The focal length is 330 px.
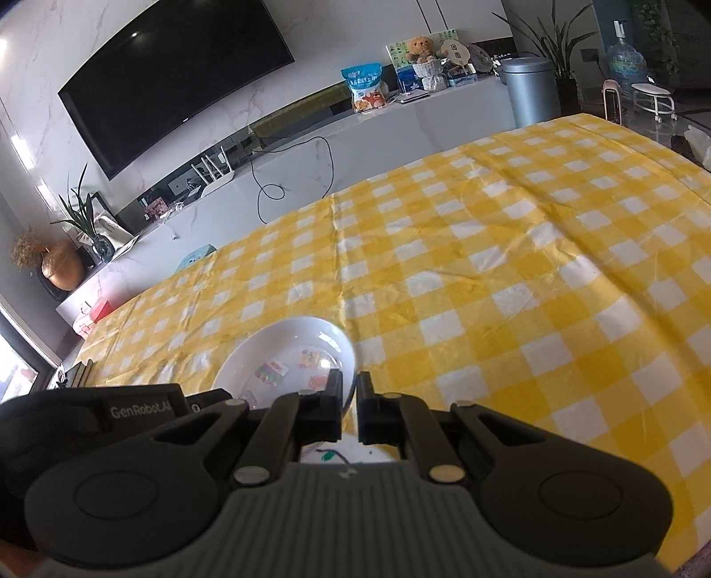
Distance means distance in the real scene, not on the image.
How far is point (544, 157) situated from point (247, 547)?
1.672ft

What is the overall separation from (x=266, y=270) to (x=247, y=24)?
146.7 centimetres

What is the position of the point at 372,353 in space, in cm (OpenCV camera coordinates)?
(1.7, 4.4, 26.8)

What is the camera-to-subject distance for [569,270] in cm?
23.9

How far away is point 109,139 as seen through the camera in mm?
1326

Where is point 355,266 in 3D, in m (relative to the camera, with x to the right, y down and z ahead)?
(0.005, -0.037, 0.365)

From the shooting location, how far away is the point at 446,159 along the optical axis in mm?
480

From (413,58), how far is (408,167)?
1.313 m

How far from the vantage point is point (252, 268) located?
46.2 cm

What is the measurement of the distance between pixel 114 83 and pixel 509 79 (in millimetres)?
1973

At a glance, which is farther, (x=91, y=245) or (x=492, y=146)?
(x=91, y=245)

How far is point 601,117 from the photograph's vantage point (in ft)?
3.928

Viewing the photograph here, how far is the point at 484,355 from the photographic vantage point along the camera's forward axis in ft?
0.737

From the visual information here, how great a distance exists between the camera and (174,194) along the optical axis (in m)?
1.715

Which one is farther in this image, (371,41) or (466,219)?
(371,41)

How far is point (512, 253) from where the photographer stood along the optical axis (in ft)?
0.925

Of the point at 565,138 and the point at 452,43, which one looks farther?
the point at 452,43

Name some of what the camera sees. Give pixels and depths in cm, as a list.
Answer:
- yellow checked tablecloth [533, 289]: 24.4 cm
